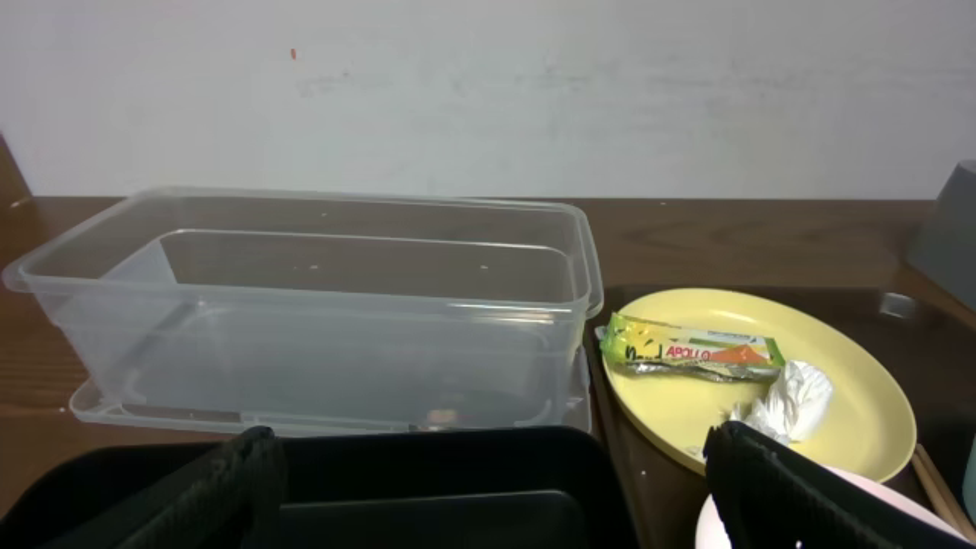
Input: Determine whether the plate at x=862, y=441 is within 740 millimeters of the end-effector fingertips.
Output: yes
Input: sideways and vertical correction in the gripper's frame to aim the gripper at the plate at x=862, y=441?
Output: 223 millimeters right and 147 millimeters down
